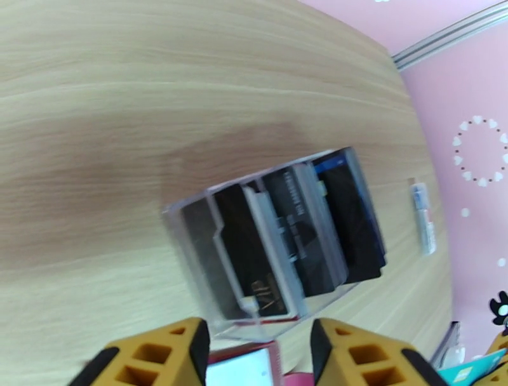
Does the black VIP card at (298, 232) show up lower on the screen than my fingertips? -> No
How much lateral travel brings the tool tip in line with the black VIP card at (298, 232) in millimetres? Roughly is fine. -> Right 24 millimetres
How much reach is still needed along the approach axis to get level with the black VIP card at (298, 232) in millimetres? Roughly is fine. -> 77 millimetres
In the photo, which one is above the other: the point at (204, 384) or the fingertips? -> The fingertips
